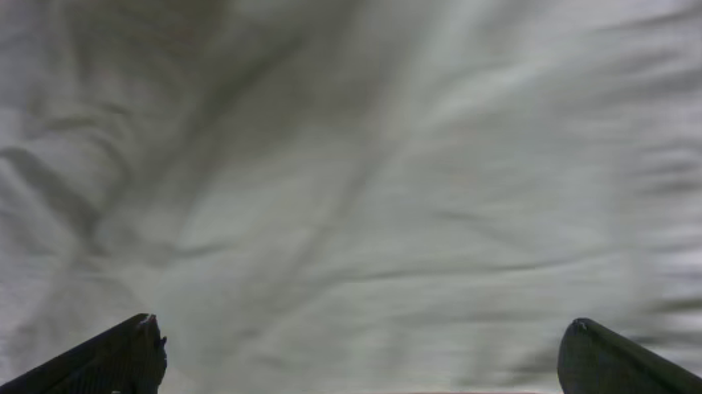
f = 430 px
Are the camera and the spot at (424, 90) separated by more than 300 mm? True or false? false
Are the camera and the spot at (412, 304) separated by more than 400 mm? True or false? false
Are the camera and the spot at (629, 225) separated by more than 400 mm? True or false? false
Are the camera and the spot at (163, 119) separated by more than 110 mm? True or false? true
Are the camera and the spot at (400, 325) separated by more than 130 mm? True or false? true
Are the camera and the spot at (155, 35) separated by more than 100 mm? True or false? true
